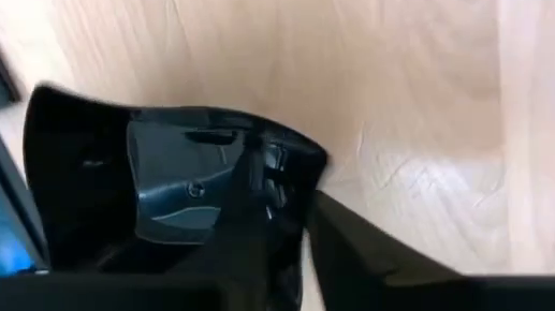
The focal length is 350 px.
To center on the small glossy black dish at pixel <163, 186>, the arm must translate left.
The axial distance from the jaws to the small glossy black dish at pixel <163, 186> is 1.3 centimeters.
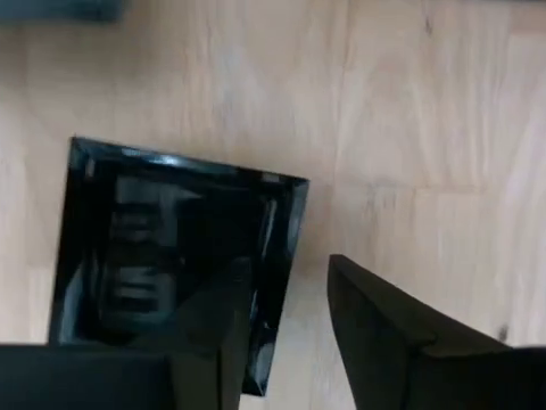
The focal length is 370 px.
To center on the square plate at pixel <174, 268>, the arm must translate left.
